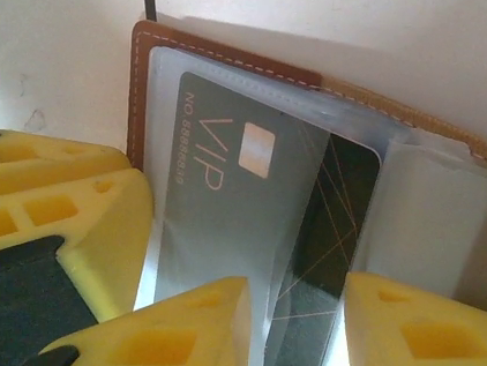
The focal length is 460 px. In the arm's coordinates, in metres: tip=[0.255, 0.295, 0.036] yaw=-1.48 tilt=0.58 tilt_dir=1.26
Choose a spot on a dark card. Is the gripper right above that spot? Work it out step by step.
Dark card: pixel (336, 196)
Going straight down, the gripper lands at: (313, 282)
Error right in the picture ≈ 0.005 m
Error up in the picture ≈ 0.021 m
Picture right, in the arm's axes = (cos(yaw), sin(yaw)) = (cos(-1.48), sin(-1.48)) = (0.091, -0.996)
Picture up, in the arm's axes = (-sin(yaw), cos(yaw)) = (0.996, 0.091)
Move = error right × picture right + error up × picture up = 0.005 × (0.091, -0.996) + 0.021 × (0.996, 0.091) = (0.021, -0.003) m
Goal = tip + move = (0.255, 0.295) + (0.021, -0.003) = (0.276, 0.292) m
Length of the move = √(0.021² + (-0.003)²) = 0.021 m
Lined up (within 0.02 m)? 0.021 ≥ 0.02, so no
